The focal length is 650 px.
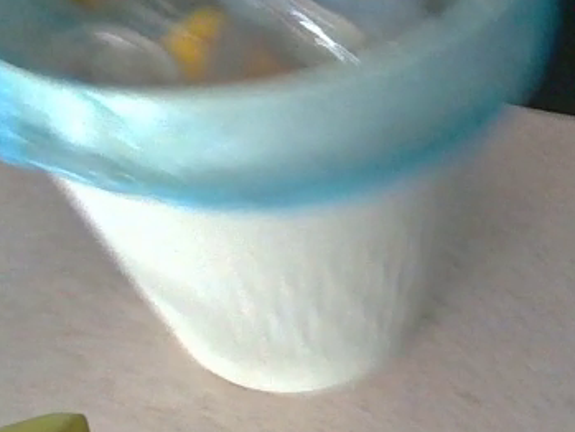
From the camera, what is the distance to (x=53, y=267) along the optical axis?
0.529 meters

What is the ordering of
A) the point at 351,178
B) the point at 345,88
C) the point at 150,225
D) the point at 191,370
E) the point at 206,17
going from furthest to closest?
the point at 191,370
the point at 206,17
the point at 150,225
the point at 351,178
the point at 345,88

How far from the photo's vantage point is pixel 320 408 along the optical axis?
17.28 inches

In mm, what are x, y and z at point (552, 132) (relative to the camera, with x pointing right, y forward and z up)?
(237, 559, 74)

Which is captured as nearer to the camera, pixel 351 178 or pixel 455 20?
pixel 455 20

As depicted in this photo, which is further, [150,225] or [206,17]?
[206,17]

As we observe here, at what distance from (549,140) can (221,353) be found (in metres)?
0.345

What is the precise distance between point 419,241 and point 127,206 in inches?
5.47

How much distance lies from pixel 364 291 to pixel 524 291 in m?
0.210

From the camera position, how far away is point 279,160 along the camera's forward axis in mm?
212

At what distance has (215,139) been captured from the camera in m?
0.206

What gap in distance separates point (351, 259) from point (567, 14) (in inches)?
13.31

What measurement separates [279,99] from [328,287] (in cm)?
12.9

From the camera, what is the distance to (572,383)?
1.405ft

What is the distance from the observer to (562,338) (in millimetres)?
448

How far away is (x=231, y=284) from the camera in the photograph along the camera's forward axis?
296 mm

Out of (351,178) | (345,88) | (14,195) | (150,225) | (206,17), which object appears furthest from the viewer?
(14,195)

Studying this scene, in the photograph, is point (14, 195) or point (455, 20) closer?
point (455, 20)

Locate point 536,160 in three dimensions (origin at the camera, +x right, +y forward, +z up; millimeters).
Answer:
(215, 542, 47)

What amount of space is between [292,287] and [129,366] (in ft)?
0.730

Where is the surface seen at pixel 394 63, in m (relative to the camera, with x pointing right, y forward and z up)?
(0.033, 0.196, 0.047)

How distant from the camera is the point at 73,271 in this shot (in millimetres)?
525

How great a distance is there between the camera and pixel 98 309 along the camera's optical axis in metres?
0.503
